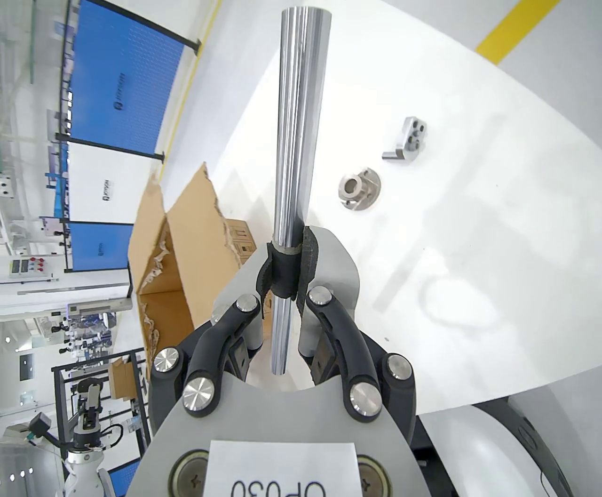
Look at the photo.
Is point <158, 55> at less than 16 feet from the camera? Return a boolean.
True
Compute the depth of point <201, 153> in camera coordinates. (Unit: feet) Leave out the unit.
7.0
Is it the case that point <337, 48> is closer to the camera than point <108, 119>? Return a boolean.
True
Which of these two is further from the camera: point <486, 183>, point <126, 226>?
point <126, 226>
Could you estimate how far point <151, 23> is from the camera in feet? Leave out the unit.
6.3
